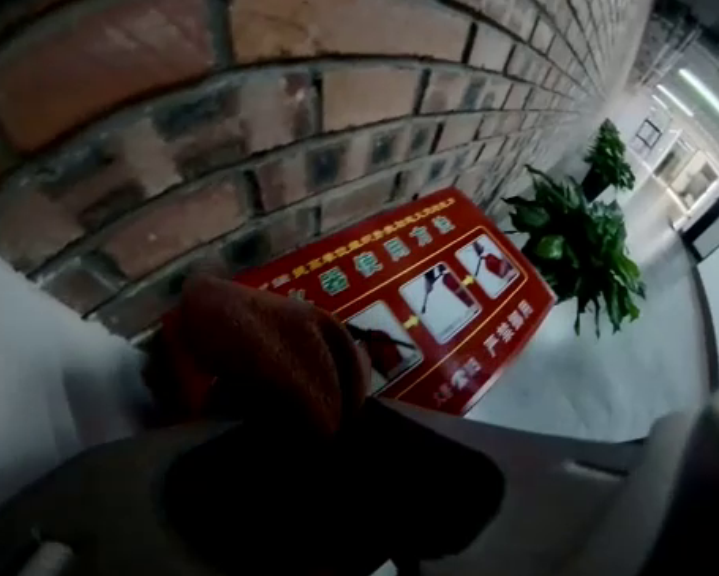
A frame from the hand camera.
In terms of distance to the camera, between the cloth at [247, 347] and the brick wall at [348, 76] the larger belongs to the brick wall.
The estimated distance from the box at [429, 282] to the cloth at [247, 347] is 7.1 inches.
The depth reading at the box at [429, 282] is 8.8 inches.
